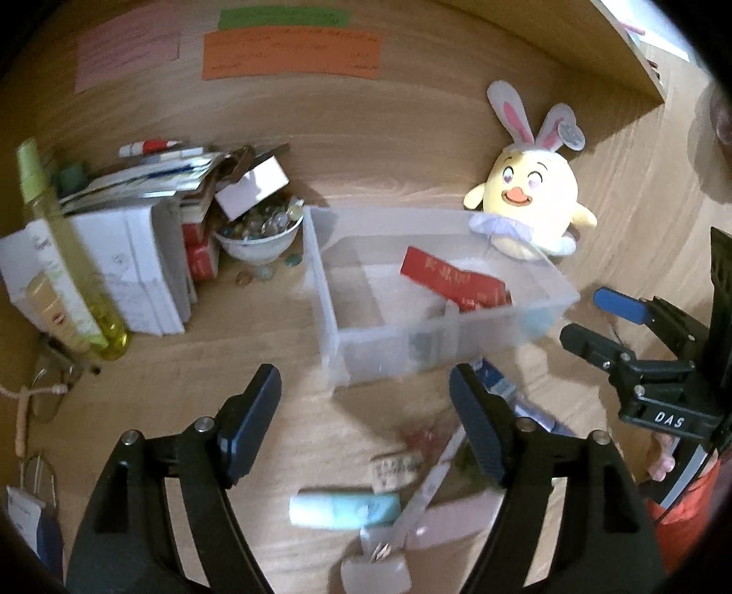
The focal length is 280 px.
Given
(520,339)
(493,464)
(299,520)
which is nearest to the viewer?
(493,464)

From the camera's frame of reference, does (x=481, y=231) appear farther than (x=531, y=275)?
Yes

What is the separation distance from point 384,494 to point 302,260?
0.862ft

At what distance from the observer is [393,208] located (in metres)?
0.289

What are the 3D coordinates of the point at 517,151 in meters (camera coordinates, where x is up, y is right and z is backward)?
(0.208, 0.218, -0.322)

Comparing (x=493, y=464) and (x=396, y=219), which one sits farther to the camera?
(x=396, y=219)

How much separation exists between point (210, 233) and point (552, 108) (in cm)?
52.4

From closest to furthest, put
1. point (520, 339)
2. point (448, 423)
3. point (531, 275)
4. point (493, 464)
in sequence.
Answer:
1. point (493, 464)
2. point (448, 423)
3. point (520, 339)
4. point (531, 275)

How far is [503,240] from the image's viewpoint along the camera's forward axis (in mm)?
337

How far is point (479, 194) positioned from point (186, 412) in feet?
1.594

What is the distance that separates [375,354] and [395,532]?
0.119 m

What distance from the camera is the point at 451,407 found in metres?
0.217

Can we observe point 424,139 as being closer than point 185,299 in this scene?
No

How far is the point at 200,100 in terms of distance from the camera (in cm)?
21.6

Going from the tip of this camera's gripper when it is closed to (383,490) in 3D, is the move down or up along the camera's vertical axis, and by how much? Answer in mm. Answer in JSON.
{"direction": "down", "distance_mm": 94}

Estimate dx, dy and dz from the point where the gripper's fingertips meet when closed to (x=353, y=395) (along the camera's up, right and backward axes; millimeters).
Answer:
(-45, -10, -86)

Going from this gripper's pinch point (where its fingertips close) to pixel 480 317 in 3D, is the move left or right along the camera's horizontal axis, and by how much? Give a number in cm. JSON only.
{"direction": "right", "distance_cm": 8.3}

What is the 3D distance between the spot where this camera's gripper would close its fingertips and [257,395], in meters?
0.057

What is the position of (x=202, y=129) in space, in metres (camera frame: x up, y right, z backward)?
(0.191, -0.188, -0.242)

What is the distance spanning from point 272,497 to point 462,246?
35.2 cm

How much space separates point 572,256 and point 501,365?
11.09 inches

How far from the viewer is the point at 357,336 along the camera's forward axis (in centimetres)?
16.5

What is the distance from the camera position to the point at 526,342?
0.273m

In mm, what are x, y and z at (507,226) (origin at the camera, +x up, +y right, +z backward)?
(92, 188, -331)

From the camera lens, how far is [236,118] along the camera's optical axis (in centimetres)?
25.1

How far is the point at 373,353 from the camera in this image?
7.29 inches

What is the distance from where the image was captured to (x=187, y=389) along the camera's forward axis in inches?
7.59
